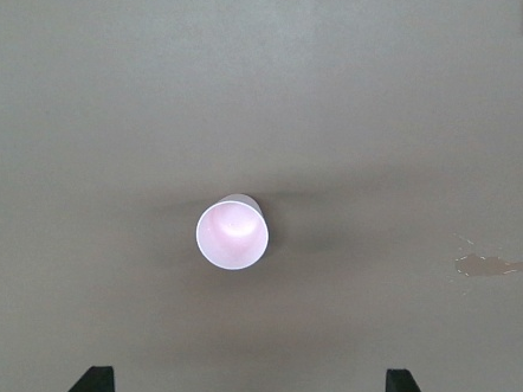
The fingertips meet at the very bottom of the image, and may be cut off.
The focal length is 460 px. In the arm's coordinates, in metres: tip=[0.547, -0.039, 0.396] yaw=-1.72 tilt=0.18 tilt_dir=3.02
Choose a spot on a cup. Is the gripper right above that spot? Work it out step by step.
Cup: at (232, 229)
Going straight down, the gripper lands at: (270, 167)
Error right in the image ≈ -0.049 m
Error up in the image ≈ -0.073 m
Image right, in the arm's axes = (cos(yaw), sin(yaw)) = (cos(-1.72), sin(-1.72)) = (-0.149, -0.989)
Image up, in the arm's axes = (-sin(yaw), cos(yaw)) = (0.989, -0.149)
Move = error right × image right + error up × image up = -0.049 × (-0.149, -0.989) + (-0.073) × (0.989, -0.149) = (-0.065, 0.059) m
Target = tip + move = (0.547, -0.039) + (-0.065, 0.059) = (0.482, 0.020) m
Length of the move = √((-0.065)² + 0.059²) = 0.088 m
Lined up (within 0.02 m)? 0.088 ≥ 0.02, so no
